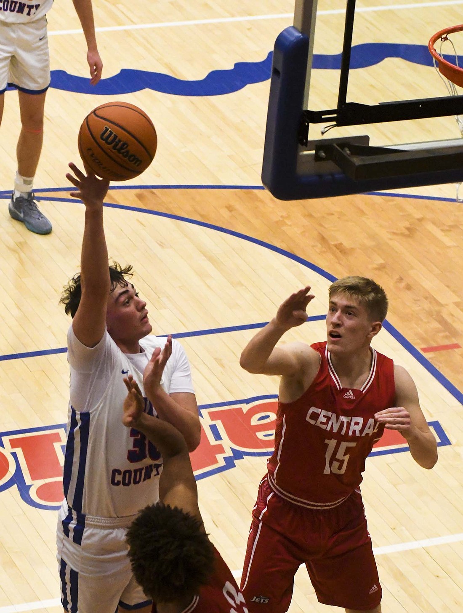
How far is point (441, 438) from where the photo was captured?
11.8m

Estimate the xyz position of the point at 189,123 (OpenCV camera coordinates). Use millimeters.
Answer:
(-364, -1570, 17797)

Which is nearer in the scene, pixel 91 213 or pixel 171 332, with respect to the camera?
pixel 91 213

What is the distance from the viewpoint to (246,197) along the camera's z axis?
16094 mm

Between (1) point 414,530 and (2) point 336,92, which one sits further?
(1) point 414,530

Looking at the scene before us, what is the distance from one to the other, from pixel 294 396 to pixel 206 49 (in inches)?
488

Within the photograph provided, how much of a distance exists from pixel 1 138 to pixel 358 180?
9187 mm

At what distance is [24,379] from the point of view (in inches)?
480

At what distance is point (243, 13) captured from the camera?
72.2ft

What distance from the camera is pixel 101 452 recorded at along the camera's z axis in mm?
7367

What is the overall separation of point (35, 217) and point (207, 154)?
105 inches

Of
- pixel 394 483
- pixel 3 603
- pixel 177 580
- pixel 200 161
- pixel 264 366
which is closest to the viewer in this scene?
pixel 177 580

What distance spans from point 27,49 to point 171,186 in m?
2.87

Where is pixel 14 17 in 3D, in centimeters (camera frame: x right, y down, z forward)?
(-139, -186, 1329)

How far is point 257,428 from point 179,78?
7866mm

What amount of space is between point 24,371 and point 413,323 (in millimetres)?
2851

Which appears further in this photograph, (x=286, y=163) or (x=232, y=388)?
(x=232, y=388)

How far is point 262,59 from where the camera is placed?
2016cm

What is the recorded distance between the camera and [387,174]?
7.96 m

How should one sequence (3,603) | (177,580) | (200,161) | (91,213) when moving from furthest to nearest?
1. (200,161)
2. (3,603)
3. (91,213)
4. (177,580)

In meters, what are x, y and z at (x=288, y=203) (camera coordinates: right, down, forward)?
(0.44, -0.80, 16.06)

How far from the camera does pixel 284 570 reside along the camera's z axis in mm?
8258

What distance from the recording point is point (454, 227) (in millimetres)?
15719
